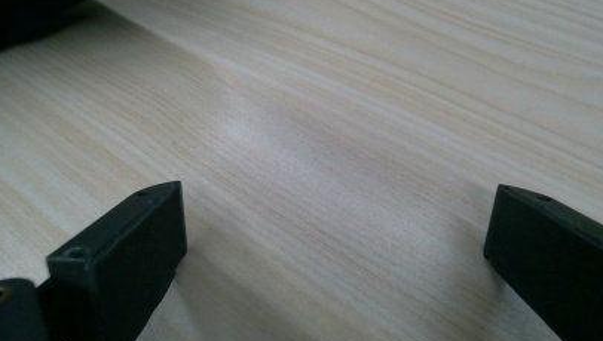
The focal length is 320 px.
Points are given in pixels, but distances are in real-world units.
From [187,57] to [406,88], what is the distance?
9.3 cm

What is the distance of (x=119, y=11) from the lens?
15.1 cm

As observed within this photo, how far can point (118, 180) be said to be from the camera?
11.2 centimetres

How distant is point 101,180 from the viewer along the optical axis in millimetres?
112

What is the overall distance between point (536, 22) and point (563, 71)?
0.03 m

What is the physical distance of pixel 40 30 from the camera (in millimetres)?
146

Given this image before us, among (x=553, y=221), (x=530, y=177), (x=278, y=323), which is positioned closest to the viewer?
(x=553, y=221)

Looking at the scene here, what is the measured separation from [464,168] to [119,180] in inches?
4.78

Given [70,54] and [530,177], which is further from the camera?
[70,54]

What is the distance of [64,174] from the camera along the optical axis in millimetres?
113

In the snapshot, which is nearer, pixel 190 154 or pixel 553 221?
pixel 553 221

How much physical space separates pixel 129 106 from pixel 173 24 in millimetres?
47

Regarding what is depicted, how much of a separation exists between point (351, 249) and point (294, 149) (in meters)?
0.04

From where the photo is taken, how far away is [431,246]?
0.334ft

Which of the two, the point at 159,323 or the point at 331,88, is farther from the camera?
the point at 331,88

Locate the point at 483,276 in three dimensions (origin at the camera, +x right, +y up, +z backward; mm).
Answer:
(56, -32, -98)

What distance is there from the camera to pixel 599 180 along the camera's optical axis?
112 millimetres

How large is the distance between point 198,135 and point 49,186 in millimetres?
53

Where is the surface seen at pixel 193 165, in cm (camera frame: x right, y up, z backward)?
(-3.8, 0.2, -11.5)

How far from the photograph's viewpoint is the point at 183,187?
0.361ft

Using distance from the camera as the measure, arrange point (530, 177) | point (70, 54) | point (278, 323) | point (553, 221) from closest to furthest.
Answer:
point (553, 221) < point (278, 323) < point (530, 177) < point (70, 54)

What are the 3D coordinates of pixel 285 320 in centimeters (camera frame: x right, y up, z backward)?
(-0.4, -4.3, -9.2)

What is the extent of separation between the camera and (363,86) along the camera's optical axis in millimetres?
131
